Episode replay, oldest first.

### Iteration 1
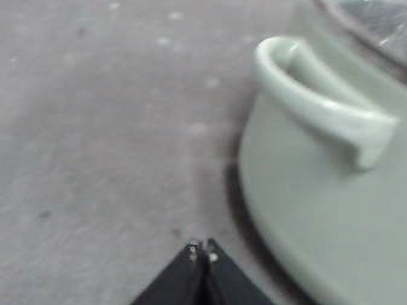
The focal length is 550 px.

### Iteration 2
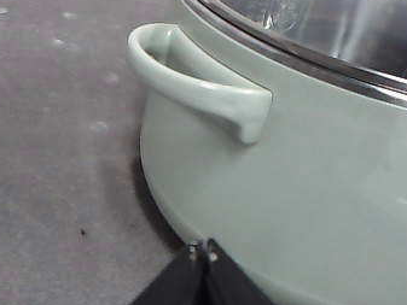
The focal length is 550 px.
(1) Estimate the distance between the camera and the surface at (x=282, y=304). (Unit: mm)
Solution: Roughly 273 mm.
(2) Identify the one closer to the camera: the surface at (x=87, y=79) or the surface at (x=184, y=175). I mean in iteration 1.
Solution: Going with the surface at (x=184, y=175).
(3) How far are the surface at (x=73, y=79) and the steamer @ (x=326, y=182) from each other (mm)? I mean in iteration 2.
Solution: Around 291 mm, point to point.
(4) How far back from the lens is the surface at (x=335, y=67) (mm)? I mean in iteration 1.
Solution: About 245 mm from the camera.
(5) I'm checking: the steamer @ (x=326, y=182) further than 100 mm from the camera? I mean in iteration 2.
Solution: Yes
